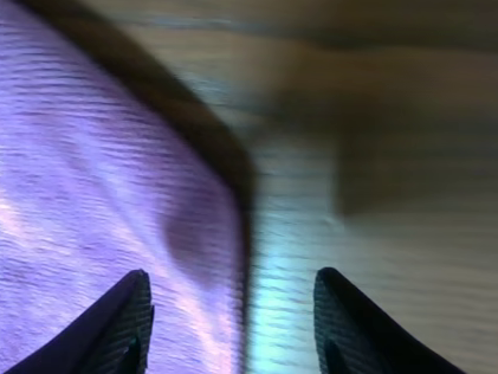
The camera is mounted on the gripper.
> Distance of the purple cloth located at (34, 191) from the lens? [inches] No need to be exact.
5 inches
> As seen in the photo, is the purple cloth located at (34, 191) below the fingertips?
no
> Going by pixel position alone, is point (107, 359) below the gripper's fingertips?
yes
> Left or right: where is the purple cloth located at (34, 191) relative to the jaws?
left
